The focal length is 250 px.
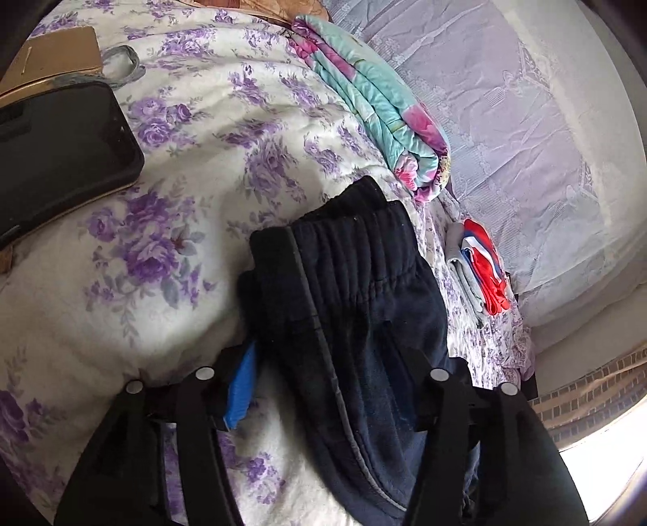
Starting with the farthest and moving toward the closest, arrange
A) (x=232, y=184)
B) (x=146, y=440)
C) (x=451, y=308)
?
(x=451, y=308), (x=232, y=184), (x=146, y=440)

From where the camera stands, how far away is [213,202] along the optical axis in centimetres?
10.2

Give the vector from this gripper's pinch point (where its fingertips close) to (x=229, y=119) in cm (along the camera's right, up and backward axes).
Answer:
(-6.1, 13.3, -0.8)

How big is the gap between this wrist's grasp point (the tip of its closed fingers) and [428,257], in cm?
30.1

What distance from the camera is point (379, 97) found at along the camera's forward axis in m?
0.348

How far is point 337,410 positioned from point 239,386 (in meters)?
0.037

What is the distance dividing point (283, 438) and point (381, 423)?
41 millimetres

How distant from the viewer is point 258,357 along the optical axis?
0.090m

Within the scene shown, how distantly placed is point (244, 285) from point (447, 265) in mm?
489

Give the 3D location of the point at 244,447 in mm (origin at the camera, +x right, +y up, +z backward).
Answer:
(-29, -68, -72)

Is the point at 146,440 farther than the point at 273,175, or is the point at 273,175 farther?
the point at 273,175

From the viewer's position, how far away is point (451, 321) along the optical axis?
373mm

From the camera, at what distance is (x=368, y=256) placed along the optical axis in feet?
0.362

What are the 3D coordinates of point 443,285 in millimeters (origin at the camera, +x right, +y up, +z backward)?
(215, -34, -403)

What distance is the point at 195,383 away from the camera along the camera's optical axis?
0.063 meters

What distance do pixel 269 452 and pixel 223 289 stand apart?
0.227 feet

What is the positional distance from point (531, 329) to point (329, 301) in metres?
1.194

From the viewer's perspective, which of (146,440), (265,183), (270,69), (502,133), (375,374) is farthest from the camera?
(502,133)

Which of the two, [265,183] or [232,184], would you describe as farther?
[265,183]

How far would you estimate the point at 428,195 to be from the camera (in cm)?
40.1

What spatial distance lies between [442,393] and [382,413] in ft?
0.121

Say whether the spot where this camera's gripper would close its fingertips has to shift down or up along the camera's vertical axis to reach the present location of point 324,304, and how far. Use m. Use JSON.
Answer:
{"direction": "up", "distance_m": 0.020}

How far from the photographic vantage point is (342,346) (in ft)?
0.305

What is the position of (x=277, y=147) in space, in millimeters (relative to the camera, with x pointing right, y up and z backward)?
(-32, 85, -163)

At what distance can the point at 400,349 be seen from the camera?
89mm

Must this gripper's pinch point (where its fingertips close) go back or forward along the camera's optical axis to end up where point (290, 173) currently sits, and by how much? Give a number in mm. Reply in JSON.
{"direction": "forward", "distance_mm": 36}

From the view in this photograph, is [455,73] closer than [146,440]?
No
